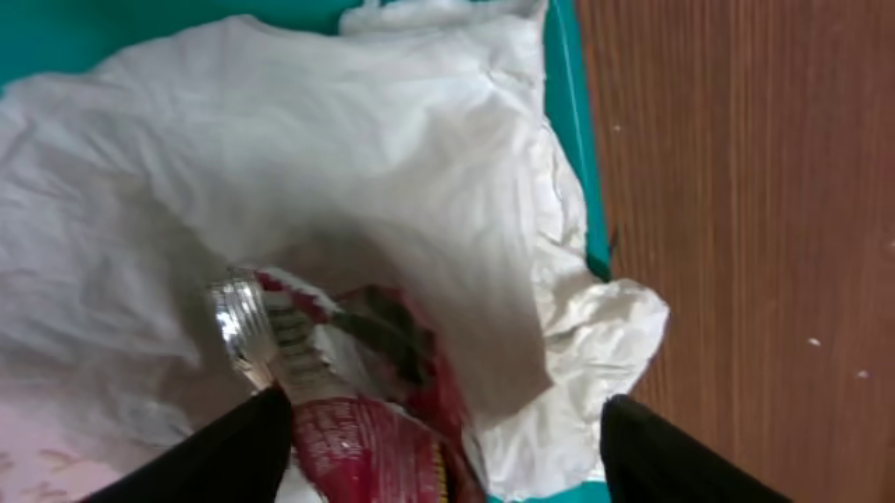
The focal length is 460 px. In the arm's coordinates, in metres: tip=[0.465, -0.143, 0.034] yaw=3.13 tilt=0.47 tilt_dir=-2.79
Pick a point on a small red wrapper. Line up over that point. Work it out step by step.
Small red wrapper: at (355, 418)
Going straight down, the gripper lands at: (442, 409)
Gap right in the picture ≈ -0.017 m
Gap up in the picture ≈ -0.001 m
Picture right, in the arm's axes = (cos(yaw), sin(yaw)) = (cos(3.13), sin(3.13)) = (-1.000, 0.012)
Picture up, in the arm's axes = (-sin(yaw), cos(yaw)) = (-0.012, -1.000)
Move = gap right × picture right + gap up × picture up = -0.017 × (-1.000, 0.012) + (-0.001) × (-0.012, -1.000) = (0.017, 0.001) m
Goal = tip + move = (0.465, -0.143) + (0.017, 0.001) = (0.482, -0.142) m
Distance to move = √(0.017² + 0.001²) = 0.017 m
Lined up before moving (within 0.02 m)? 0.017 < 0.02, so yes
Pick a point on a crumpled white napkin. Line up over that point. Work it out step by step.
Crumpled white napkin: at (350, 154)
Going straight down, the gripper lands at: (442, 409)
Gap right in the picture ≈ -0.013 m
Gap up in the picture ≈ 0.052 m
Picture right, in the arm's axes = (cos(yaw), sin(yaw)) = (cos(3.13), sin(3.13)) = (-1.000, 0.012)
Picture up, in the arm's axes = (-sin(yaw), cos(yaw)) = (-0.012, -1.000)
Move = gap right × picture right + gap up × picture up = -0.013 × (-1.000, 0.012) + 0.052 × (-0.012, -1.000) = (0.012, -0.052) m
Goal = tip + move = (0.465, -0.143) + (0.012, -0.052) = (0.477, -0.195) m
Distance to move = √(0.012² + (-0.052)²) = 0.053 m
Lined up before moving (within 0.02 m)? 0.053 ≥ 0.02, so no
